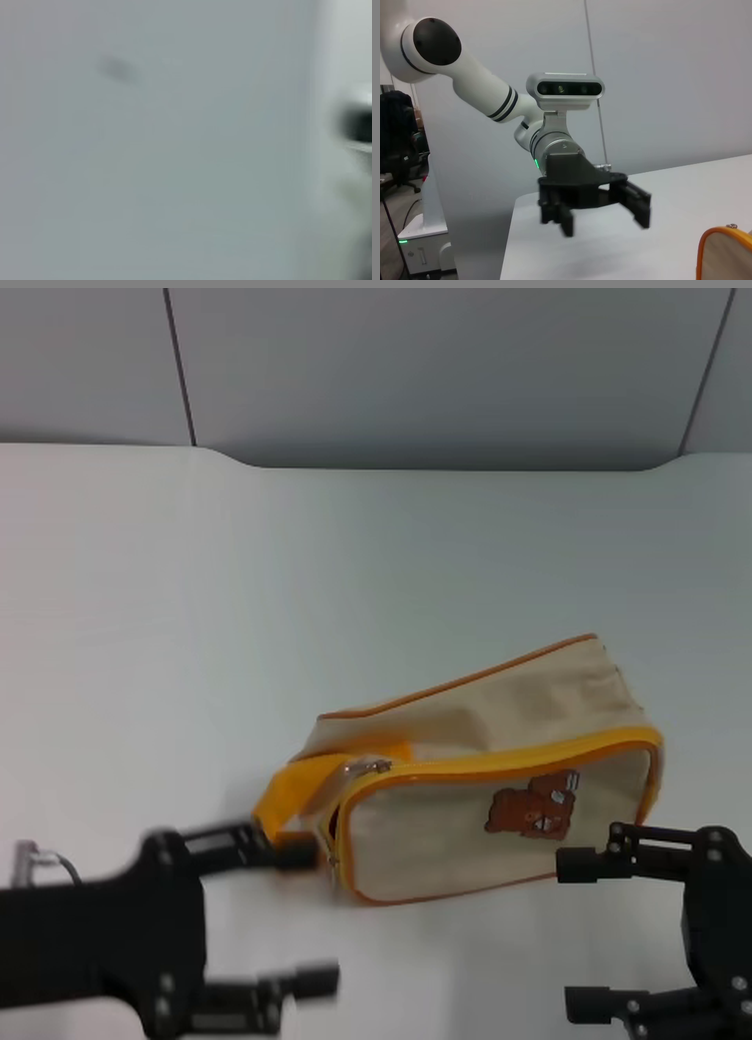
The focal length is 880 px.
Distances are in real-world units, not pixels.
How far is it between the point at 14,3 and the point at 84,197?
0.213 metres

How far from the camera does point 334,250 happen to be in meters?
1.585

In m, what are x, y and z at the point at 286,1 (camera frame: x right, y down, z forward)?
(0.099, -0.136, 0.888)

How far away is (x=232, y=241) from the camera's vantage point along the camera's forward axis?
901 mm

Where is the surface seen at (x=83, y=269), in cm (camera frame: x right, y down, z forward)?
(-10.8, 13.6, 91.9)

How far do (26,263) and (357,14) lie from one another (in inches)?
39.30

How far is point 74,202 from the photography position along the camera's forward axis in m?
0.919

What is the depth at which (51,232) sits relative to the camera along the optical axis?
3.027 feet

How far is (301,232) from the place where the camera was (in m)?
0.895

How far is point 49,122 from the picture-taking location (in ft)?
3.018

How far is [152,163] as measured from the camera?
2.980ft

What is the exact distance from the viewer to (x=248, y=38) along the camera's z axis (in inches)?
35.17

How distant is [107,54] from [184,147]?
0.123 m

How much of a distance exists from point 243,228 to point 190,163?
8.7 cm

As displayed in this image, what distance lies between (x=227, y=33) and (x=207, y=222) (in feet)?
0.630

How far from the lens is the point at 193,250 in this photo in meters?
0.906

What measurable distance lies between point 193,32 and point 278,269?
256 millimetres

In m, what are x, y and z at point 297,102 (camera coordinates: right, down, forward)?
(0.112, -0.038, 0.890)
